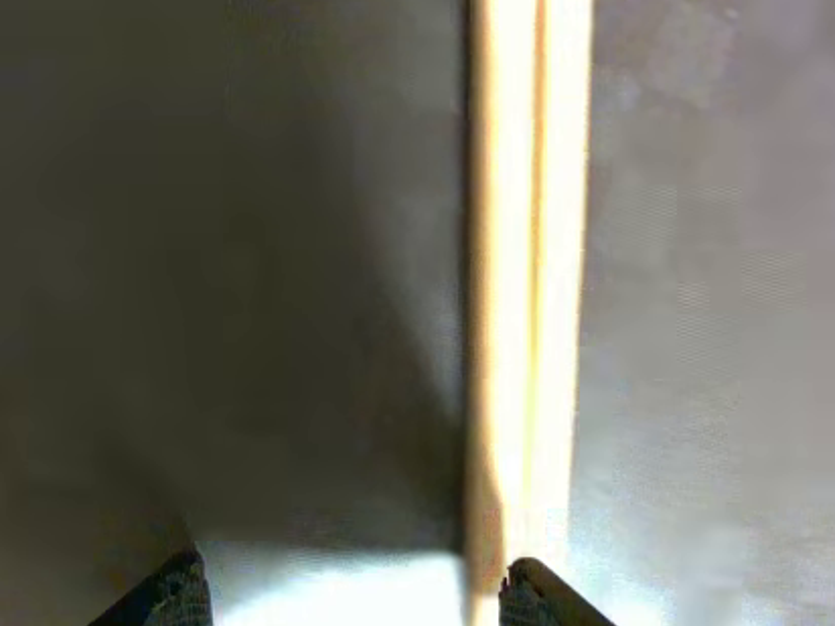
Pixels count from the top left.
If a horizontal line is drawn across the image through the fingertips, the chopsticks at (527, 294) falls above it.
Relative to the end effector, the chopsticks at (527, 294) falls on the right.
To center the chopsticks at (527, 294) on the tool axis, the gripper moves 3 cm right and 4 cm up.
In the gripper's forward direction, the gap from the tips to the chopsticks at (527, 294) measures 2 cm.
